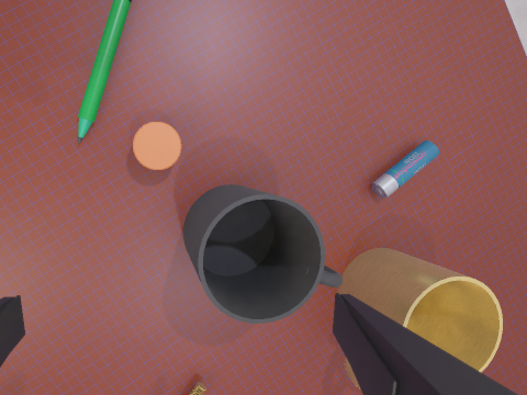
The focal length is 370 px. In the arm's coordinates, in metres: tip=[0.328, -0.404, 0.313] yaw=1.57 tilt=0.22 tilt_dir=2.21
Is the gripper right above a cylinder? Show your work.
Cylinder: pixel (157, 145)
Spot straight below the gripper: (157, 212)
Offset right in the picture: about 0.001 m
Offset up in the picture: about 0.056 m
Picture right, in the arm's axes = (cos(yaw), sin(yaw)) = (cos(1.57), sin(1.57)) = (0.001, 1.000)
Picture up, in the arm's axes = (-sin(yaw), cos(yaw)) = (-1.000, 0.001)
Move = offset right * picture right + offset up * picture up = 0.001 * (0.001, 1.000) + 0.056 * (-1.000, 0.001) = (-0.056, 0.001) m
Goal = tip + move = (0.328, -0.404) + (-0.056, 0.001) = (0.272, -0.403) m
Length of the move = sqrt((-0.056)^2 + 0.001^2) = 0.056 m
Lined up (within 0.02 m)? 0.056 >= 0.02, so no
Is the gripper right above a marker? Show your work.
Marker: pixel (102, 65)
Spot straight below the gripper: (157, 212)
Offset right in the picture: about -0.039 m
Offset up in the picture: about 0.118 m
Picture right, in the arm's axes = (cos(yaw), sin(yaw)) = (cos(1.57), sin(1.57)) = (0.001, 1.000)
Picture up, in the arm's axes = (-sin(yaw), cos(yaw)) = (-1.000, 0.001)
Move = offset right * picture right + offset up * picture up = -0.039 * (0.001, 1.000) + 0.118 * (-1.000, 0.001) = (-0.118, -0.039) m
Goal = tip + move = (0.328, -0.404) + (-0.118, -0.039) = (0.210, -0.443) m
Length of the move = sqrt((-0.118)^2 + (-0.039)^2) = 0.124 m
Lined up (within 0.02 m)? 0.124 >= 0.02, so no
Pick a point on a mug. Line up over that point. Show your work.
Mug: pixel (256, 252)
Spot straight below the gripper: (157, 212)
Offset right in the picture: about 0.086 m
Offset up in the picture: about -0.039 m
Picture right, in the arm's axes = (cos(yaw), sin(yaw)) = (cos(1.57), sin(1.57)) = (0.001, 1.000)
Picture up, in the arm's axes = (-sin(yaw), cos(yaw)) = (-1.000, 0.001)
Move = offset right * picture right + offset up * picture up = 0.086 * (0.001, 1.000) + (-0.039) * (-1.000, 0.001) = (0.039, 0.086) m
Goal = tip + move = (0.328, -0.404) + (0.039, 0.086) = (0.367, -0.318) m
Length of the move = sqrt(0.039^2 + 0.086^2) = 0.094 m
Lined up already (within 0.02 m)? 0.094 >= 0.02, so no
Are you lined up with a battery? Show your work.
Battery: pixel (405, 169)
Spot straight below the gripper: (157, 212)
Offset right in the picture: about 0.222 m
Offset up in the picture: about 0.034 m
Picture right, in the arm's axes = (cos(yaw), sin(yaw)) = (cos(1.57), sin(1.57)) = (0.001, 1.000)
Picture up, in the arm's axes = (-sin(yaw), cos(yaw)) = (-1.000, 0.001)
Move = offset right * picture right + offset up * picture up = 0.222 * (0.001, 1.000) + 0.034 * (-1.000, 0.001) = (-0.034, 0.222) m
Goal = tip + move = (0.328, -0.404) + (-0.034, 0.222) = (0.294, -0.182) m
Length of the move = sqrt((-0.034)^2 + 0.222^2) = 0.225 m
Lined up (within 0.02 m)? 0.225 >= 0.02, so no
